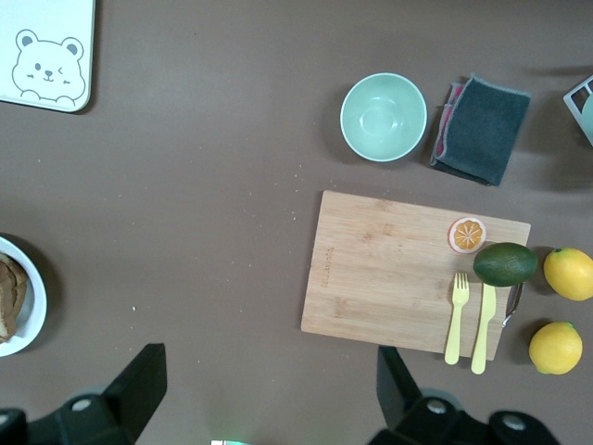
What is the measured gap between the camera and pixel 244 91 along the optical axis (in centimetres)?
55.3

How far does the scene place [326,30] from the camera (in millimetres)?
533

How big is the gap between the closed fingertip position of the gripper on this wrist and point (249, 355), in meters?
0.501

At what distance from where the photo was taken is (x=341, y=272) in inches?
22.83

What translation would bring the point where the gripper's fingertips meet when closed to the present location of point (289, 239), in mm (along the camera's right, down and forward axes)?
(-4, -34, 426)

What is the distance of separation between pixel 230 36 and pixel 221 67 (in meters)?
0.046

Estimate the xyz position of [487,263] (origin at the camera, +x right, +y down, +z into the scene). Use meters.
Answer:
(0.275, 0.058, 0.519)

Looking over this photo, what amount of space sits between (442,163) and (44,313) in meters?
0.691

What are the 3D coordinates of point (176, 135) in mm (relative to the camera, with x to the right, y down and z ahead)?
(-195, -140, 569)

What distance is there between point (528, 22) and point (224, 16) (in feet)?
1.472

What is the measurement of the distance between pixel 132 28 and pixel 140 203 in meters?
0.270

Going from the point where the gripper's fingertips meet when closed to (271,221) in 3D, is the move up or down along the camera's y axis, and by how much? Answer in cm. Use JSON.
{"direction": "up", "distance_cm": 6.5}

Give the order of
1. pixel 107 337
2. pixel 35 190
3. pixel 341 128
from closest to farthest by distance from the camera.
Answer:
pixel 341 128
pixel 35 190
pixel 107 337

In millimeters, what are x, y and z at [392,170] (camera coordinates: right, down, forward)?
(147, -85, 563)

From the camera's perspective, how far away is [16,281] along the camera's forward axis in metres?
0.591

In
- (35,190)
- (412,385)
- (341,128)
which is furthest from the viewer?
(35,190)

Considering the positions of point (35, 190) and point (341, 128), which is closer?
point (341, 128)

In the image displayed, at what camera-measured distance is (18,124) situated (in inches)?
22.70

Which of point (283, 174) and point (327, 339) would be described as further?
point (327, 339)

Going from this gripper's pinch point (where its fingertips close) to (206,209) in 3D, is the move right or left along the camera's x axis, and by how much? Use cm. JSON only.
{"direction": "left", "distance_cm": 14.1}

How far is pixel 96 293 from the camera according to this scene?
0.621m

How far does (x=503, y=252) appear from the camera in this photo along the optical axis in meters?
0.511

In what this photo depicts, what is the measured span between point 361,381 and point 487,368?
21.8 centimetres

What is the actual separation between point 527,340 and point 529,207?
22.9 centimetres

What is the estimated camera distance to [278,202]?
58.0 cm

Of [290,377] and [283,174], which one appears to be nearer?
[283,174]

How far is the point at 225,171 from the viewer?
575mm
